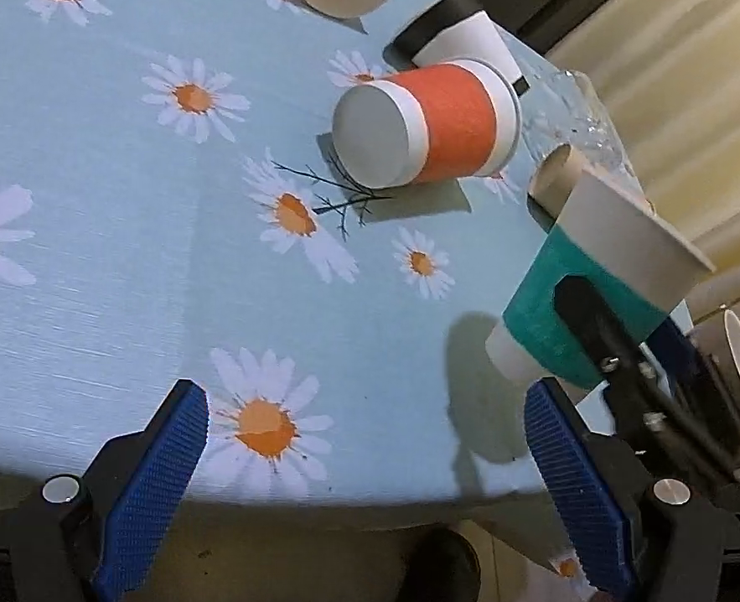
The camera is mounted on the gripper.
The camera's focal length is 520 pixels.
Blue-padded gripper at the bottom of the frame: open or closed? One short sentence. The gripper is open.
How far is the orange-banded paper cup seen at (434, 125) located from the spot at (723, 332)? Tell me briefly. roughly 12.7 in
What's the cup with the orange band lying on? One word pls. Tablecloth
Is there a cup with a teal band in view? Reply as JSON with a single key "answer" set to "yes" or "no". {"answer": "yes"}
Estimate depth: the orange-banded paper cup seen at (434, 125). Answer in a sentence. The orange-banded paper cup seen at (434, 125) sits about 9.4 in away.
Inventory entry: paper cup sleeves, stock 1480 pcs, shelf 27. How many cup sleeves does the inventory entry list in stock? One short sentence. The entry lists 1480 pcs in stock.
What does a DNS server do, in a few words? Translates domain names to IP addresses
